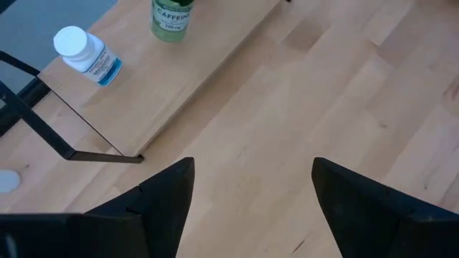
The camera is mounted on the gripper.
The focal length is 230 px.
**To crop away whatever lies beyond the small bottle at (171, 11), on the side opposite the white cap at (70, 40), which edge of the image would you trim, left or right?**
Right.

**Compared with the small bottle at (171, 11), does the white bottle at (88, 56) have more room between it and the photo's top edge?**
Yes.

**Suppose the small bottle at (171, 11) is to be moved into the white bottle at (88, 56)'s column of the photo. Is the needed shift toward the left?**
Yes.

